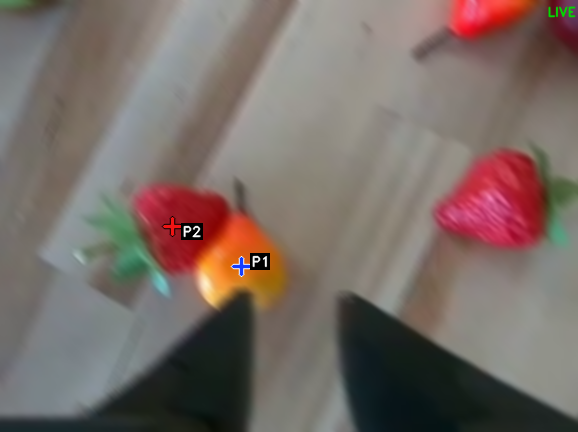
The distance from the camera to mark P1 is 16.4 centimeters.
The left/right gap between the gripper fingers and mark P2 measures 3.5 centimeters to the left.
